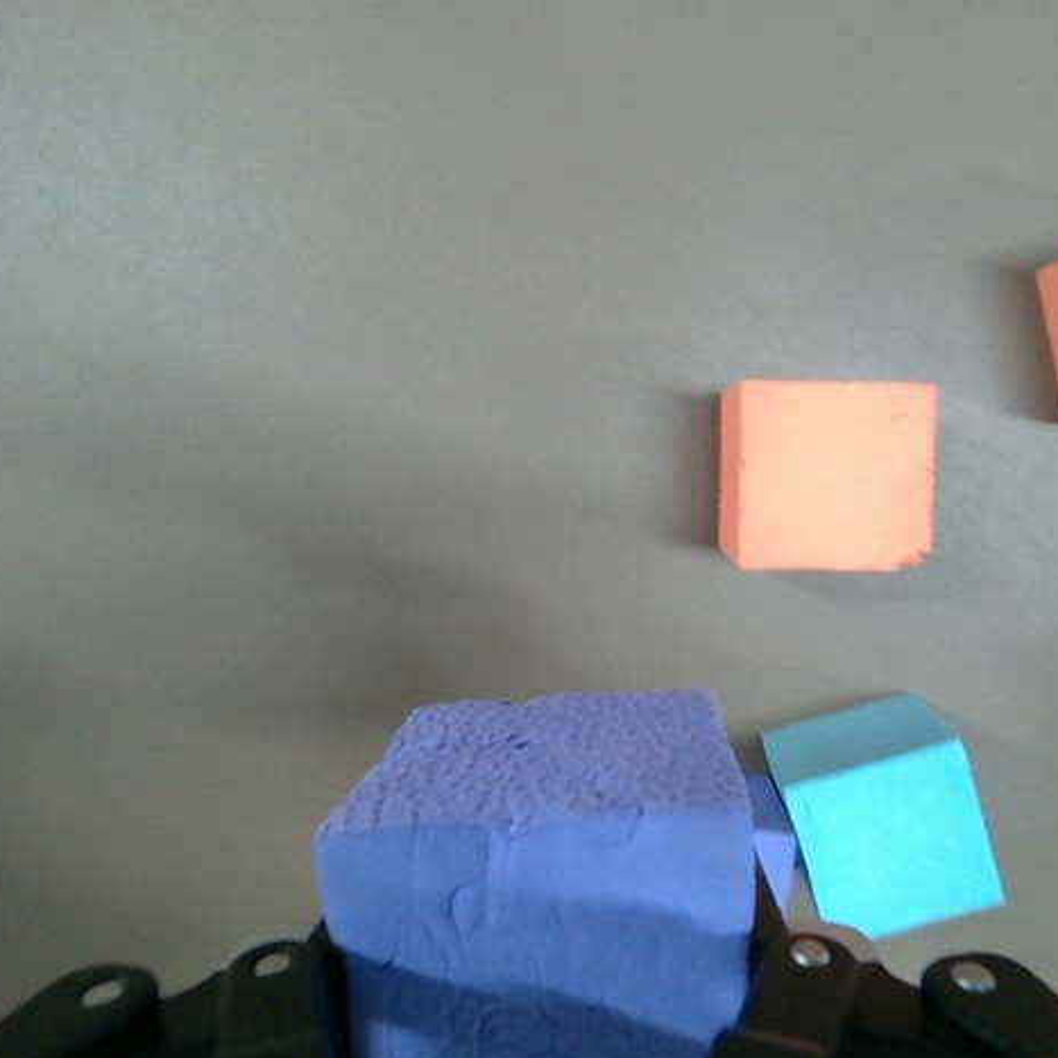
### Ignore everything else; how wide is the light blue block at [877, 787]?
6 cm

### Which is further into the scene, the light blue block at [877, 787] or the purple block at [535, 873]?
the light blue block

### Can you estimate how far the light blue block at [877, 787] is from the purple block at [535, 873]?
20 cm

